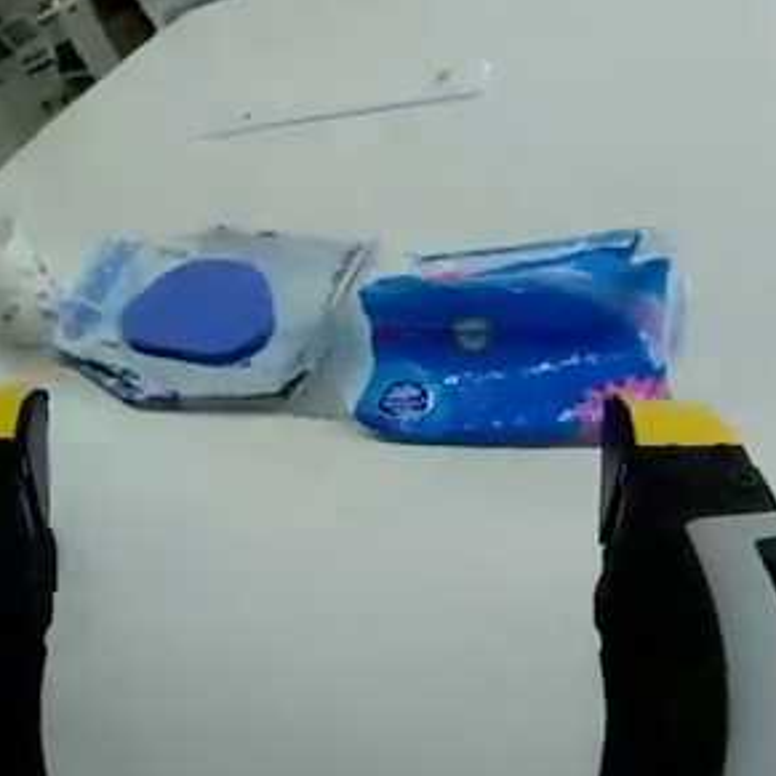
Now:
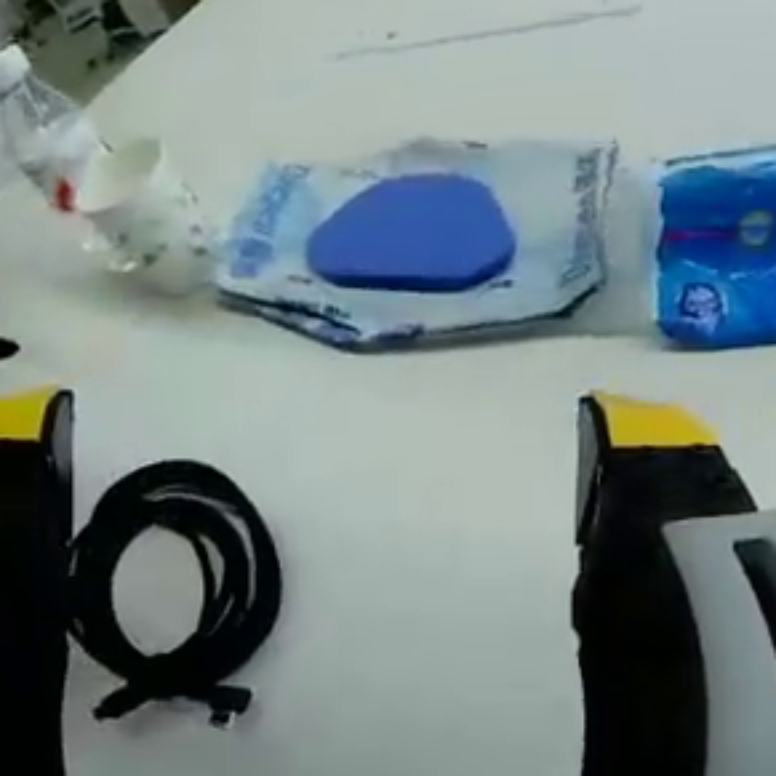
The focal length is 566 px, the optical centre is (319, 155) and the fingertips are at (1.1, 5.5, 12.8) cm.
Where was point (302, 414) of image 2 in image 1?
[94, 451]
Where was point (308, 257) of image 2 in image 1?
[121, 325]
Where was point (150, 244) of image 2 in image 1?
[5, 306]
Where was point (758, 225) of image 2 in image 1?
[475, 330]
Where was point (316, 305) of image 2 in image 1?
[114, 366]
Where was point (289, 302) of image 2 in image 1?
[96, 362]
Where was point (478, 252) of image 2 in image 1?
[238, 333]
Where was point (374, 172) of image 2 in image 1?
[186, 252]
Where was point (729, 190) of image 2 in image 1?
[431, 298]
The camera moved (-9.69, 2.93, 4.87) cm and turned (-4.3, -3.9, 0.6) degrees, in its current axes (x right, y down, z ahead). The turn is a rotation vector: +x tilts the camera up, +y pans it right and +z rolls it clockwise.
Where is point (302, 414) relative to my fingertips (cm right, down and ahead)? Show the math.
Same point in image 1: (94, 451)
Lens distortion: too large to triangulate
Estimated depth ~ 23.3 cm
Right of the camera ~ -0.8 cm
Down from the camera ~ 11.6 cm
From the fingertips = (right, down, depth) - fingertips = (-0.8, 11.6, 23.3) - (1.1, 5.5, 12.8) = (-1.9, 6.1, 10.5) cm
If I closed now, would that point be between the fingertips? no
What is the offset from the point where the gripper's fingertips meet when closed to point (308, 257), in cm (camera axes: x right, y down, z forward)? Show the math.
Same point in image 1: (121, 325)
Lens distortion: too large to triangulate
Estimated depth ~ 30.0 cm
Right of the camera = (x - centre x) * depth / focal length = (308 - 319) * 30.0 / 566 = -0.6 cm
Down from the camera = (y - centre y) * depth / focal length = (257 - 155) * 30.0 / 566 = 5.4 cm
From the fingertips = (right, down, depth) - fingertips = (-0.6, 5.4, 30.0) - (1.1, 5.5, 12.8) = (-1.7, -0.1, 17.2) cm
If I closed now, would that point be between the fingertips? no
